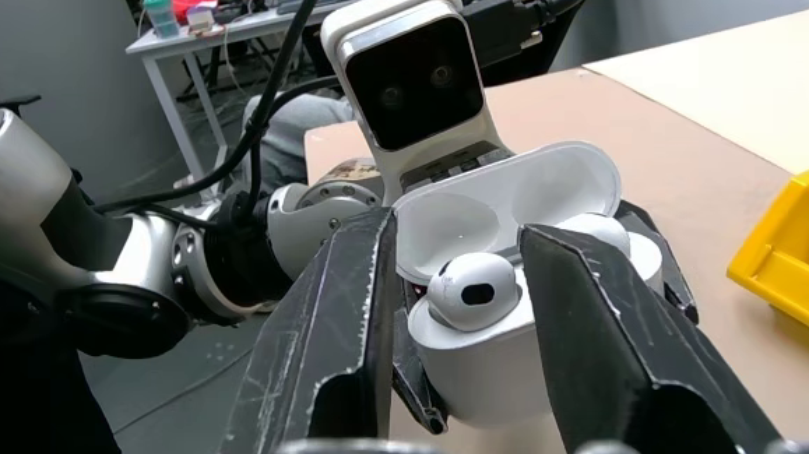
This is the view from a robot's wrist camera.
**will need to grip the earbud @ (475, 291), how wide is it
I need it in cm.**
2.0 centimetres

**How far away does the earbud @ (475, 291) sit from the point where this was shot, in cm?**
12.1 centimetres

